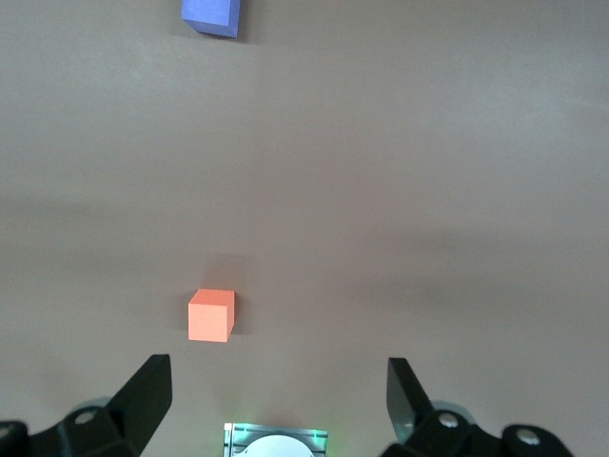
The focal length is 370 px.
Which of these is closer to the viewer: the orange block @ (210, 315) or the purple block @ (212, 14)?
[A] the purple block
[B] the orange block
[A] the purple block
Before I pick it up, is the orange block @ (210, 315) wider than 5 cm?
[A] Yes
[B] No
[A] Yes
